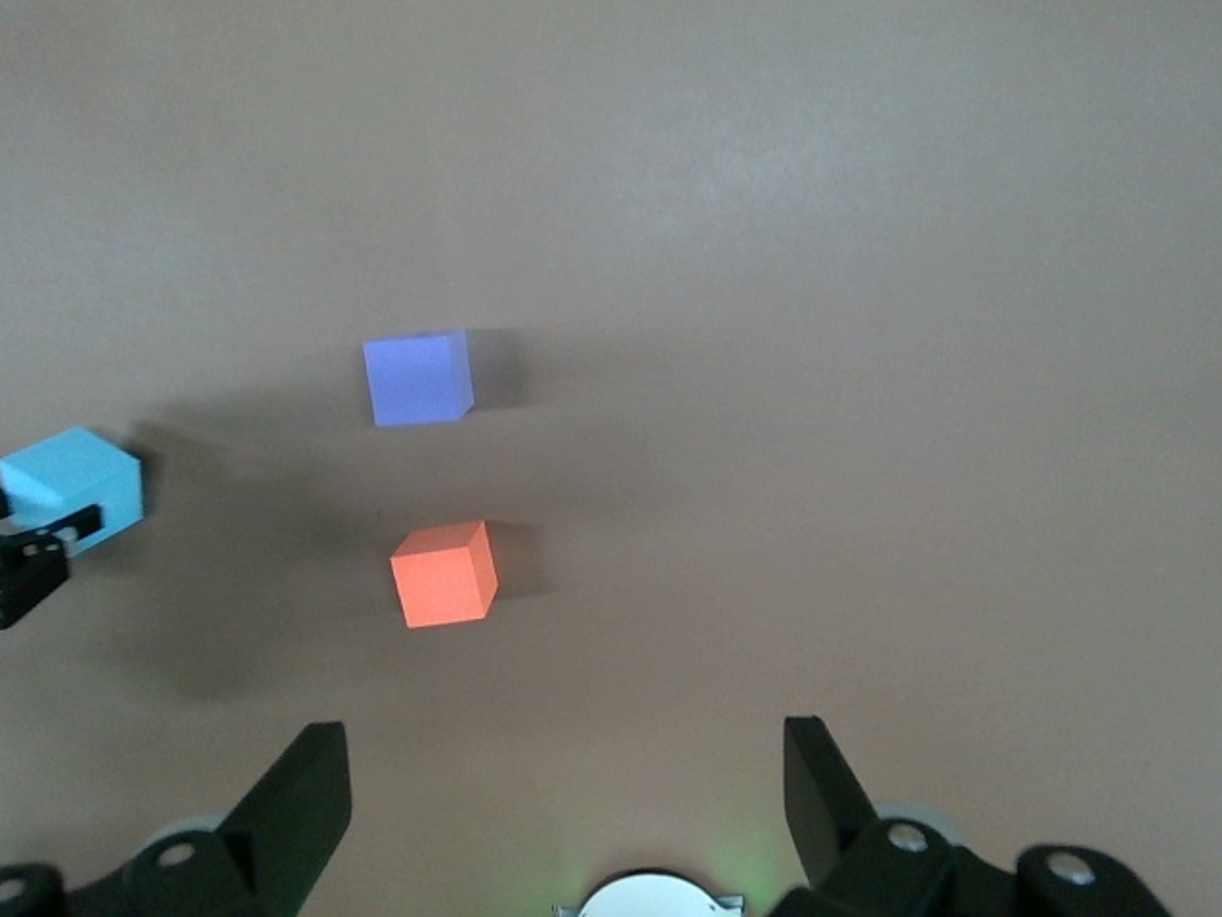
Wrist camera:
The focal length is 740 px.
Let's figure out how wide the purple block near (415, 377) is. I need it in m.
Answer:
Approximately 0.072 m.
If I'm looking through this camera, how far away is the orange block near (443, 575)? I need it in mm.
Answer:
The depth is 561 mm.
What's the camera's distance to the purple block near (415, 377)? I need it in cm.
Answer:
Maybe 52.0 cm.
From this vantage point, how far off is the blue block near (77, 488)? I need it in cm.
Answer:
Estimated at 52.5 cm.
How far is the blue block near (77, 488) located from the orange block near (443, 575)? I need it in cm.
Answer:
roughly 26.7 cm
